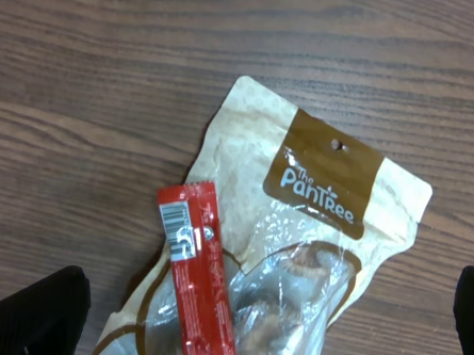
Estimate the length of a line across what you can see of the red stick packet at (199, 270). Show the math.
True span ~ 2.8 cm
Edges: (173, 274), (222, 267)
Span in pixels = sqrt((222 - 173)**2 + (274 - 267)**2) = 49 px
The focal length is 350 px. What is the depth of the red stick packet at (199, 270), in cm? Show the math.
Distance = focal length * true span / span in pixels = 350 * 2.8 / 49 = 20.0 cm
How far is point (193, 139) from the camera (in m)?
0.22
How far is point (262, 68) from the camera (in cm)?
22.5
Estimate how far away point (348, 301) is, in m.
0.23
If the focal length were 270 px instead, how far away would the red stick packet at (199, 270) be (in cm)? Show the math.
Distance = focal length * true span / span in pixels = 270 * 2.8 / 49 = 15.4 cm
